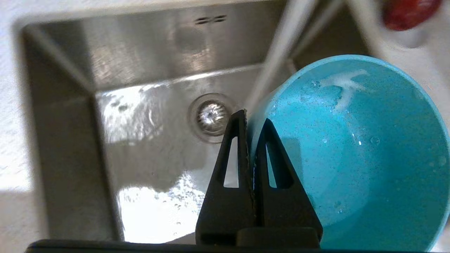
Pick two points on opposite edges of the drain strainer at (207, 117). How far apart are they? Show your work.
Actual size: about 11.2 cm
Edge pixels: (199, 137), (219, 93)
Size in the image = sqrt((219 - 199)^2 + (137 - 93)^2) = 48 px
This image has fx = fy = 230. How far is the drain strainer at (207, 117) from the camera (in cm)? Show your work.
Depth = focal length * actual size / size in the image = 230 * 11.2 / 48 = 53.7 cm
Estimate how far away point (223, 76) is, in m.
0.544
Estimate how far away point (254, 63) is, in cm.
55.5
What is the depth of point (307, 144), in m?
0.172
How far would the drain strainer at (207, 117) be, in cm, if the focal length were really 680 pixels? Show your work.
Depth = focal length * actual size / size in the image = 680 * 11.2 / 48 = 158.7 cm
